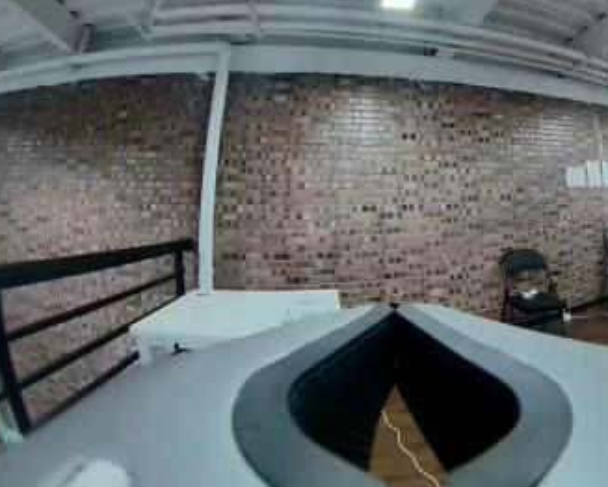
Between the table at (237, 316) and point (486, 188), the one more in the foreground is the table at (237, 316).
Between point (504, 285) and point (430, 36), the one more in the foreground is point (430, 36).
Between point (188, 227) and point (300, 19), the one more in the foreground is point (300, 19).
